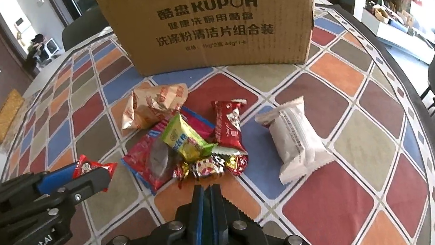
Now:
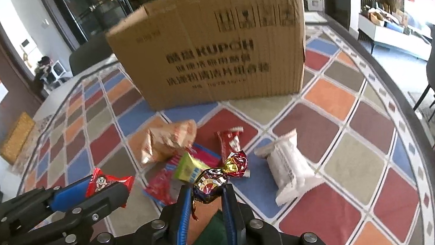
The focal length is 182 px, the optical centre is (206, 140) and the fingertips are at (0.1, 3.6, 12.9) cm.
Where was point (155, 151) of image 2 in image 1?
[138, 115]
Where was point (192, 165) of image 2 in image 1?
[179, 130]
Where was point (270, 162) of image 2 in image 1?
[274, 131]
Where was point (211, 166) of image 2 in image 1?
[203, 136]
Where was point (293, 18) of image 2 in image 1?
out of view
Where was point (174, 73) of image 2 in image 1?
[166, 32]
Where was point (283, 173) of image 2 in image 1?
[289, 144]
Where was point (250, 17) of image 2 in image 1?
out of view
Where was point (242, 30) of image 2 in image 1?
out of view
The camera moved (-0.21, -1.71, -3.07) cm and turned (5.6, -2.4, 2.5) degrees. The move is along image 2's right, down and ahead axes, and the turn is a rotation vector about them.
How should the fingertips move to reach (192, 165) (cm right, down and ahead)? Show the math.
In image 1: (179, 130)
Lens distortion: small
Corrected for the turn = (179, 130) rotated by (-5.6, 2.4, -2.5) degrees = (187, 149)
Parallax in y = 149 - 165 = -16 px
Pixels from centre = 149 - 140 = 9 px
Depth = (focal length * move down - pixels from centre * move ahead) / parallax = (182 * (-1.71) - 9 * (-3.07)) / (-16) = (-311.22 - (-27.63)) / (-16) = -283.59 / (-16) = 17.7 cm
Right of the camera = (x - centre x) * depth / focal length = (192 - 206) * 17.7 / 182 = -1.4 cm
Down from the camera = (y - centre y) * depth / focal length = (165 - 140) * 17.7 / 182 = 2.4 cm
From the fingertips = (right, down, depth) - fingertips = (-1.4, 2.4, 17.7) - (0.1, 3.6, 12.9) = (-1.5, -1.2, 4.8) cm
Would closing now pinch that exact spot? no
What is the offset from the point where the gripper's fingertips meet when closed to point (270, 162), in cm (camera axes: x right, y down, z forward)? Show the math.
In image 1: (274, 131)
Lens distortion: too large to triangulate
Depth ~ 16.3 cm
Right of the camera ~ 6.1 cm
Down from the camera ~ 2.0 cm
From the fingertips = (right, down, depth) - fingertips = (6.1, 2.0, 16.3) - (0.1, 3.6, 12.9) = (6.0, -1.6, 3.4) cm
Would closing now pinch that exact spot? no
